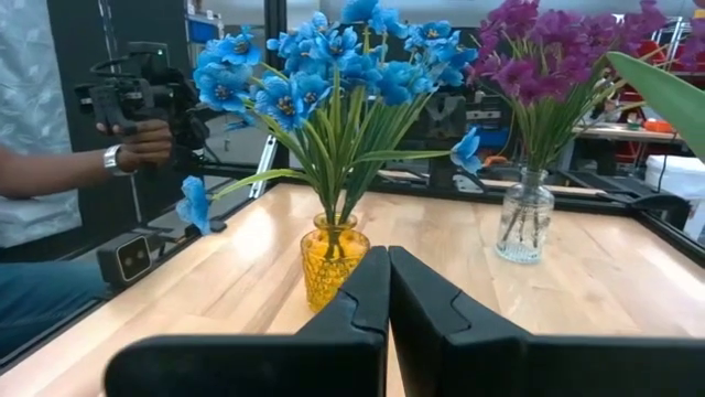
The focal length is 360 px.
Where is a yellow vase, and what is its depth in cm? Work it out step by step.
Position in the image: (334, 246)
Opposite edges: (305, 283), (354, 216)
Size in pixels = √((354 - 305)² + (283 - 216)²) = 83 px
Actual size ≈ 8.6 cm
Distance = focal length × actual size / size in pixels = 360 × 8.6 / 83 = 37.3 cm
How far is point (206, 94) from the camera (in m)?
0.238
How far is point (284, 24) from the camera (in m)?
0.703
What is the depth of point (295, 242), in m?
0.532
